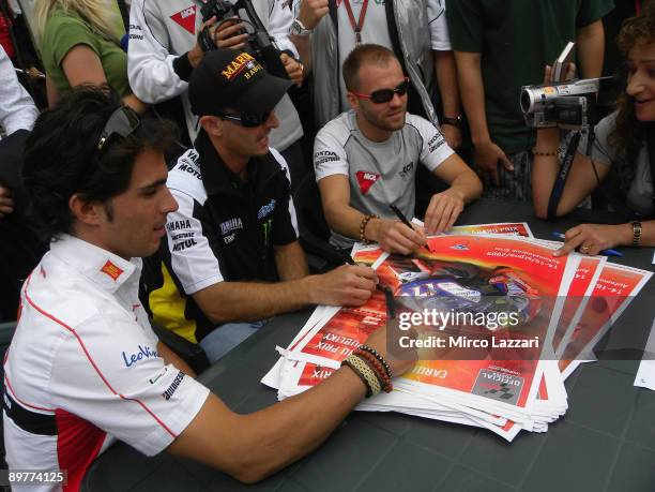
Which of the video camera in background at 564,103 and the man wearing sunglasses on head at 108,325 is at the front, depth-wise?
Between the man wearing sunglasses on head at 108,325 and the video camera in background at 564,103, the nearer to the camera turns out to be the man wearing sunglasses on head.
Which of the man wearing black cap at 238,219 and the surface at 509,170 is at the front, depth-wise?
Between the surface at 509,170 and the man wearing black cap at 238,219, the nearer to the camera turns out to be the man wearing black cap at 238,219.
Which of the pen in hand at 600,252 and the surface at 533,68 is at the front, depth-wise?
Between the surface at 533,68 and the pen in hand at 600,252, the nearer to the camera turns out to be the pen in hand at 600,252.
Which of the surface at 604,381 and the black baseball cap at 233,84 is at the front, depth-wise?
Between the black baseball cap at 233,84 and the surface at 604,381, the nearer to the camera turns out to be the surface at 604,381.
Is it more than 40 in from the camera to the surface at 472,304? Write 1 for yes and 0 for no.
1
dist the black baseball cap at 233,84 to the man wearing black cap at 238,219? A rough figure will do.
Between the black baseball cap at 233,84 and the man wearing black cap at 238,219, the distance is 0.32 m.
